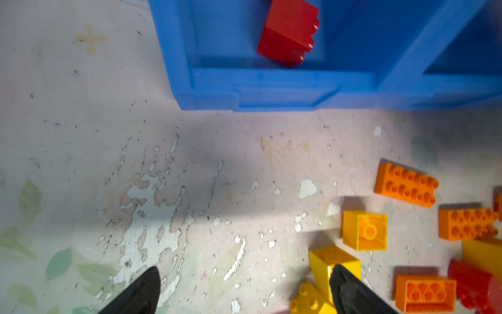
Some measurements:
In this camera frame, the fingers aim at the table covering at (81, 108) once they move up.
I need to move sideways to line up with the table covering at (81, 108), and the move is 5.4 inches left.
